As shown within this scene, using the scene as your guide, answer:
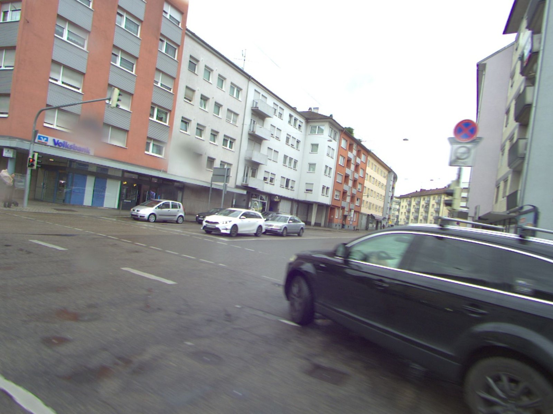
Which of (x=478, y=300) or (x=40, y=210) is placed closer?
(x=478, y=300)

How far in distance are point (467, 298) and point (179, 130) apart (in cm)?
3082

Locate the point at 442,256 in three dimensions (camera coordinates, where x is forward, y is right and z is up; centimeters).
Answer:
(378, 180, -53)

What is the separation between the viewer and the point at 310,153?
5325 cm

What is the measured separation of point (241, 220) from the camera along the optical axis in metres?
18.2

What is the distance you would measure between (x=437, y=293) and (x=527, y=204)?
18757 mm

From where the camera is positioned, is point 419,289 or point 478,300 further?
point 419,289

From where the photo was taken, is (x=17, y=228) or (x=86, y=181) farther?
(x=86, y=181)

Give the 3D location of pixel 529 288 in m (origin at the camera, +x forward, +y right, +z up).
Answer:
(2.85, 2.05, -0.64)

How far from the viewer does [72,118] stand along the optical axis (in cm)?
2266

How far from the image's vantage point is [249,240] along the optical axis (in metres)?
17.1

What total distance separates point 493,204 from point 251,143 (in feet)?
83.7

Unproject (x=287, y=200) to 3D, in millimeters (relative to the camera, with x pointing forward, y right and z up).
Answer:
(50884, 1469, 854)

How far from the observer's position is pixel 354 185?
218 feet

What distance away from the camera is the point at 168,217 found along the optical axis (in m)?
22.7

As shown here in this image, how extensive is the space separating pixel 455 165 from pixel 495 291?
23.7 ft

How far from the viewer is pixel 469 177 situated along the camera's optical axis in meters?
28.9

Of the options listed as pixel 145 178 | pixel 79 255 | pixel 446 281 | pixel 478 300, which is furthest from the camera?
pixel 145 178

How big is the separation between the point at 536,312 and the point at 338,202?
56785mm

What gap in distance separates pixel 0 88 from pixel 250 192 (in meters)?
26.6

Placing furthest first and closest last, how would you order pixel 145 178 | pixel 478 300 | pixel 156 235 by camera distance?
pixel 145 178
pixel 156 235
pixel 478 300

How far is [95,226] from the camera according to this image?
14259mm

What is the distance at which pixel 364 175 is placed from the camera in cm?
7001
